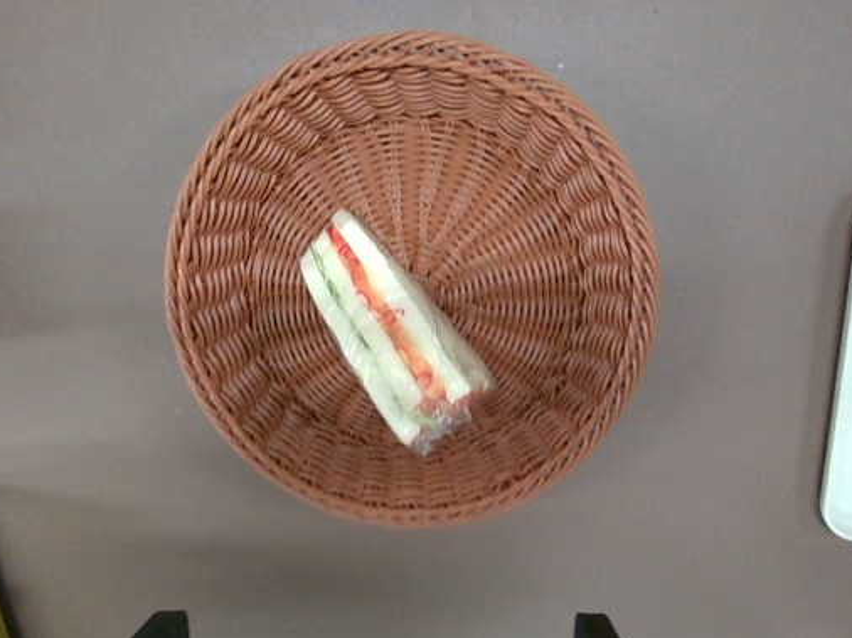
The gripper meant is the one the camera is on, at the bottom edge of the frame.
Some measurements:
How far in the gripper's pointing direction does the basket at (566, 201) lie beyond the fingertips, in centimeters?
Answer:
26.4 centimeters.
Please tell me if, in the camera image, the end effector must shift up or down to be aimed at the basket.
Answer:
Up.
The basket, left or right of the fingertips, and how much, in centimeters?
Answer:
Right by 9.4 centimeters.
